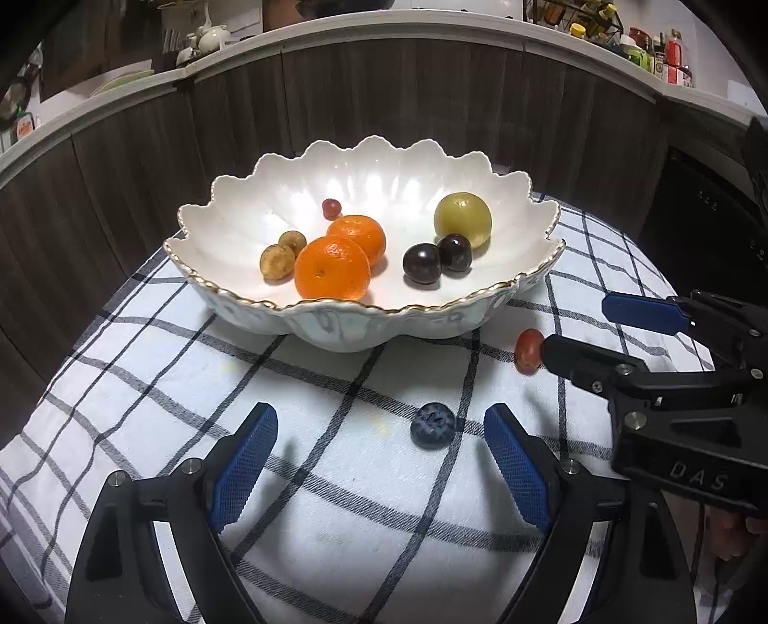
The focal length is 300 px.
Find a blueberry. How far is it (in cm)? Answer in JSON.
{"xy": [432, 425], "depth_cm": 12.6}
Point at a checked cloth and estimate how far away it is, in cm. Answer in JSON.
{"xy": [336, 504], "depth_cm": 11.2}
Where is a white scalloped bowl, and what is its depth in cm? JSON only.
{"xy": [461, 315], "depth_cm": 11.4}
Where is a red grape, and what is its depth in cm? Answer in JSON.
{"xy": [527, 352], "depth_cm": 15.4}
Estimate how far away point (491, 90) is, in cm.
46.0
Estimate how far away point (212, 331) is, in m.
0.18
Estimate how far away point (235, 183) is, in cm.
23.0
